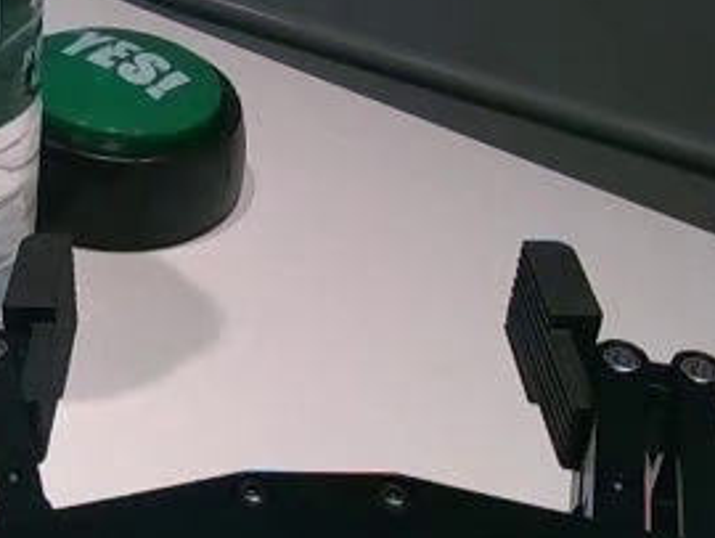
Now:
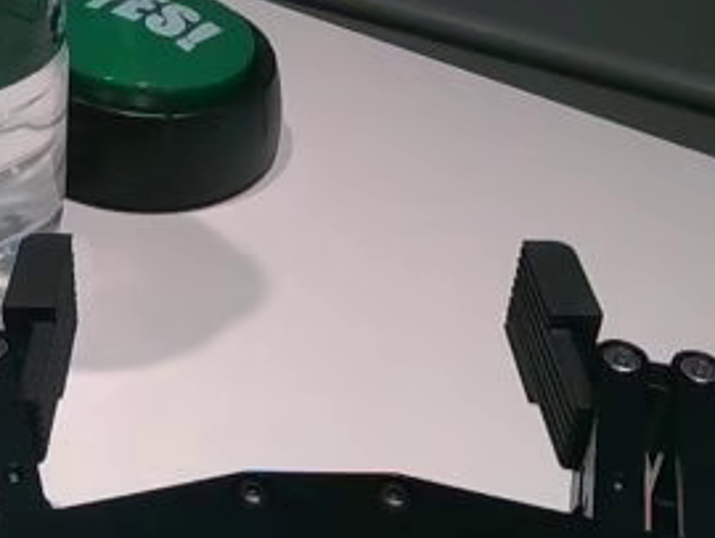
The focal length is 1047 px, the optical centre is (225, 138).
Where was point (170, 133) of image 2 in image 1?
[138, 176]
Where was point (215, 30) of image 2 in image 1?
[184, 79]
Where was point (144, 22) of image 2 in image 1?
[116, 70]
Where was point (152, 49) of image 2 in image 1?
[123, 96]
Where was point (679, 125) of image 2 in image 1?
[639, 171]
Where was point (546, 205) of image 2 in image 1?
[495, 252]
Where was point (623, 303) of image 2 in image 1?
hidden
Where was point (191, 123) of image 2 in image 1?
[158, 167]
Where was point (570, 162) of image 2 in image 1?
[520, 211]
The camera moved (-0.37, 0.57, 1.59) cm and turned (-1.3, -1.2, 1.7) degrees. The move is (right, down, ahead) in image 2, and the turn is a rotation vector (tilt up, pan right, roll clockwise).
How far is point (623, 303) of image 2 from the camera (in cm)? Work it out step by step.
In image 1: hidden, so can't triangulate
Estimated depth ≈ 28.6 cm
